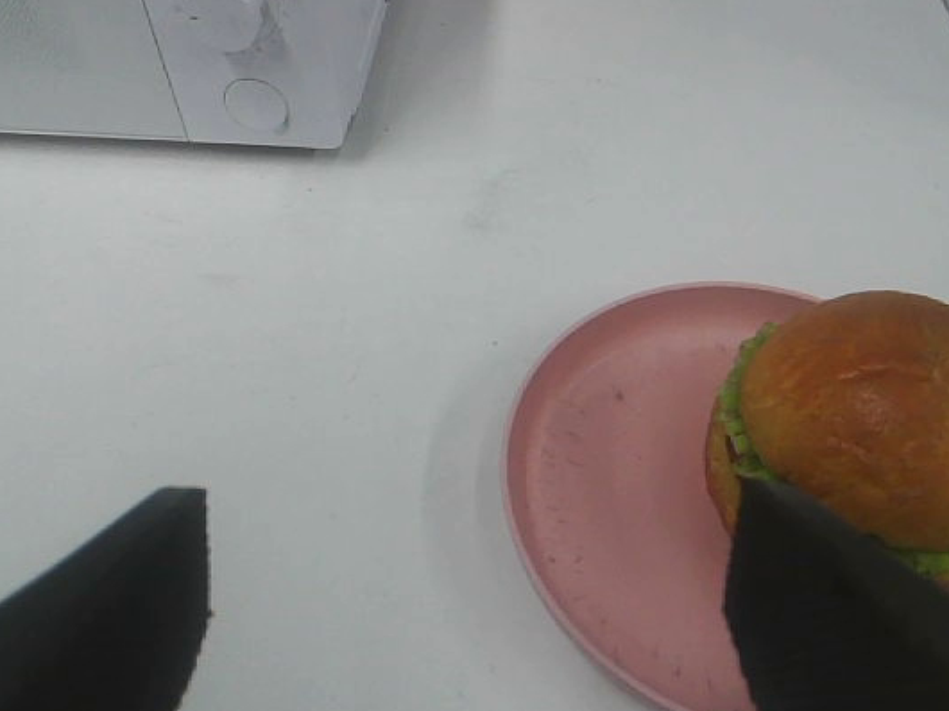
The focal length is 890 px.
what's the side-to-side gap from the fingers to the pink plate at (613, 493)
Answer in mm.
Answer:
68 millimetres right
How far into the scene is the burger at (887, 414), counting from the camera, in mm?
Answer:
about 307 millimetres
Looking at the image, does the burger at (887, 414) sit to the right of the end effector? Answer yes or no.
Answer:
yes
Compute the distance along the gripper's forward axis from the finger tips to the pink plate at (613, 493). Answer in mm.
Answer:
about 236 millimetres
